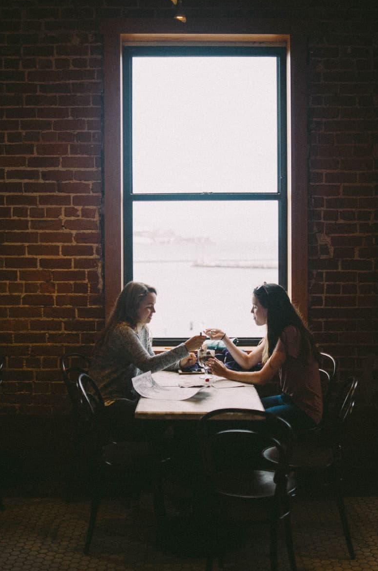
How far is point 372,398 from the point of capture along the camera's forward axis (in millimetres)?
3673

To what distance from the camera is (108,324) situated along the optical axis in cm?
336

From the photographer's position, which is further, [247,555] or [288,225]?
[288,225]

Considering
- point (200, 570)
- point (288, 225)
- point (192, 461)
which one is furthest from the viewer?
point (288, 225)

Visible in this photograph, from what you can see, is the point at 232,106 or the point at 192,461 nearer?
the point at 192,461

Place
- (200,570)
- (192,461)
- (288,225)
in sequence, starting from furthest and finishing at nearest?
(288,225) > (192,461) > (200,570)

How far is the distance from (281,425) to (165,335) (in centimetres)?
182

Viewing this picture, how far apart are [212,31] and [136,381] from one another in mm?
2451

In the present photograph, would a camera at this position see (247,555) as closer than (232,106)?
Yes

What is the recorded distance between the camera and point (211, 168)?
12.6 feet

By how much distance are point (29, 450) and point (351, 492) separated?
2215 mm

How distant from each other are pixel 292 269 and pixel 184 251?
2.61ft

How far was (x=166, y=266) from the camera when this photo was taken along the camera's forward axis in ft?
12.8

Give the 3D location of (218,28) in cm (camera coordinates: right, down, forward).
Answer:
(20, -177, 368)

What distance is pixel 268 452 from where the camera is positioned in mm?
2755

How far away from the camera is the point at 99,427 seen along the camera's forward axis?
283 cm

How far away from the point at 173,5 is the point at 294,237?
1808 millimetres

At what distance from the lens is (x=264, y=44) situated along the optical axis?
12.5 feet

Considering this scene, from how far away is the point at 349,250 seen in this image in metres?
3.69

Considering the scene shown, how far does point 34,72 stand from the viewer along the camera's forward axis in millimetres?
3694

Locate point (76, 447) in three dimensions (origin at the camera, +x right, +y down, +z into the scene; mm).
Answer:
(-737, 1065, 3508)

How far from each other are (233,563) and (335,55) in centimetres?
325

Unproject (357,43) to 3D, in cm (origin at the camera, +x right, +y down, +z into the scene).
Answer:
(116, -166, 366)
